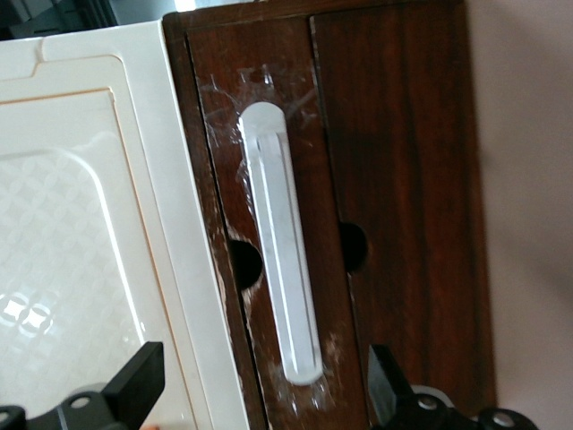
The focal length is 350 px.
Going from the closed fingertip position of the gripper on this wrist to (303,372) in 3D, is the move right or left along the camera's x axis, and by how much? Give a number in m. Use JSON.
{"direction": "right", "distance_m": 0.023}

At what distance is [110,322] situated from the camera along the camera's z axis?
25.1cm

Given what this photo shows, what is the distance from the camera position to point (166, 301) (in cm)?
25.1

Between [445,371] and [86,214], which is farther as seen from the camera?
[445,371]

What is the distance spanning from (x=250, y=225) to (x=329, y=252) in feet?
0.204

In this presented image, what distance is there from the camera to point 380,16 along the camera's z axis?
0.235 m

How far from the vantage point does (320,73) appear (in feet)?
0.775

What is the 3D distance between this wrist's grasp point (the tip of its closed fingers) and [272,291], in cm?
8.2

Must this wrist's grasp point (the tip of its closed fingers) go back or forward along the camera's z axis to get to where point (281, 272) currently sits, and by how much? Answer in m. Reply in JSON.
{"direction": "forward", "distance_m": 0.075}

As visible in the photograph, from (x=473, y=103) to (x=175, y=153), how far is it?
21.6 centimetres

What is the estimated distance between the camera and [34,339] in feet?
0.818

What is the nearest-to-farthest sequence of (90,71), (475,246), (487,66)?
(90,71) < (487,66) < (475,246)

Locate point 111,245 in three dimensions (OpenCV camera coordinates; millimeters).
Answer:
(-123, 18, 240)

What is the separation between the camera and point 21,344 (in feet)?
0.818

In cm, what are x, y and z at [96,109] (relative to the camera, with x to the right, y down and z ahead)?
(-12.3, -7.0, 22.0)

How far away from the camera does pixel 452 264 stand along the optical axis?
272mm

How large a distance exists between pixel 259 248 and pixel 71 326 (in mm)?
148

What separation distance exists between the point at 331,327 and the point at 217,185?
0.138m

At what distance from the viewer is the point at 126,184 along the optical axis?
232 mm

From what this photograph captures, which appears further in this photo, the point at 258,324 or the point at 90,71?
the point at 258,324

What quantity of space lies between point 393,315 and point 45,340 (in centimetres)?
26.1

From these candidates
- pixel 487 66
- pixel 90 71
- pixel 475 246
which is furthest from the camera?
pixel 475 246

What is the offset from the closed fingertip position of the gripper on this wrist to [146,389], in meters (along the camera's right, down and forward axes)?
(-0.041, 0.011, -0.035)

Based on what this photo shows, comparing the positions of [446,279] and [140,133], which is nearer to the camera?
[140,133]

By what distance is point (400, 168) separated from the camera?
25.5 centimetres

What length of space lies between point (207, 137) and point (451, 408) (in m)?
0.202

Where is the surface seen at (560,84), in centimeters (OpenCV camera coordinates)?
(15.0, -7.5, 19.1)
